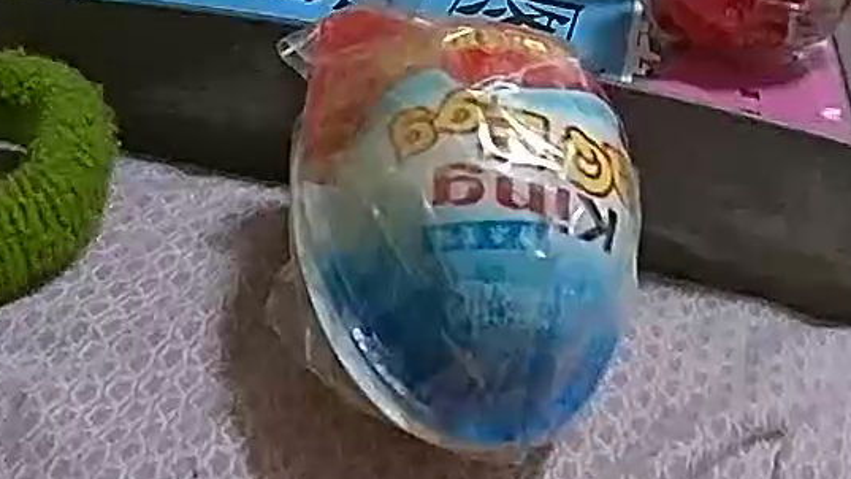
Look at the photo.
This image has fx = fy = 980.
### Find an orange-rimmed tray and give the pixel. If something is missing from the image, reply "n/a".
n/a

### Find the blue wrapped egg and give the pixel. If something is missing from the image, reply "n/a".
column 468, row 254

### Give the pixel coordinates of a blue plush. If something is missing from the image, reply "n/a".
n/a

